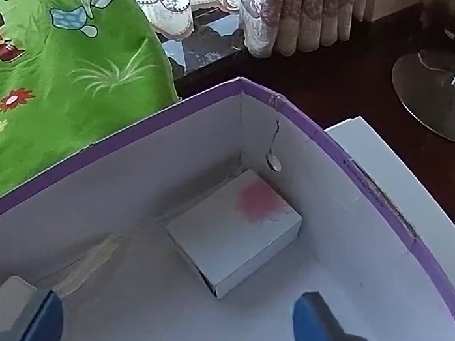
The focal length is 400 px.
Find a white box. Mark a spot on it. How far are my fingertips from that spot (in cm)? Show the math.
Where the fingertips would meet: at (182, 299), depth ≈ 12.9 cm
White box: at (236, 231), depth ≈ 30.2 cm
Ahead = object depth − fingertip depth = 30.2 − 12.9 = 17.3 cm
Right of the fingertips ≈ 4.3 cm
Down from the fingertips ≈ -0.4 cm
Total distance = √(ahead² + right² + down²) = √(17.3² + 4.3² + (-0.4)²) = 17.8 cm
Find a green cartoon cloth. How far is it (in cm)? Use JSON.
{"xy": [8, 52], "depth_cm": 37.3}
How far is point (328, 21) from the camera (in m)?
1.00
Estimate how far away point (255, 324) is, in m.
0.29
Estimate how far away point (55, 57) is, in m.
0.34
